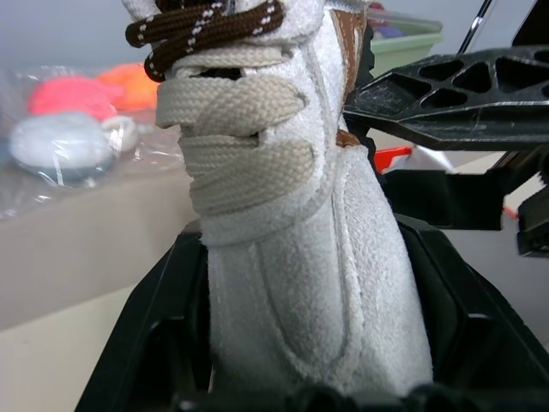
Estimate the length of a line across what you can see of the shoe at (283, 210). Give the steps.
Actual size ≈ 3.7 cm
Endpoints: (203, 229), (381, 189)
Size in the image = √((381 − 203)² + (229 − 189)²) = 182 px
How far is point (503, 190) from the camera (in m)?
0.14
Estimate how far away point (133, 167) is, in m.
0.35
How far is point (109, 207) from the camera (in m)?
0.31
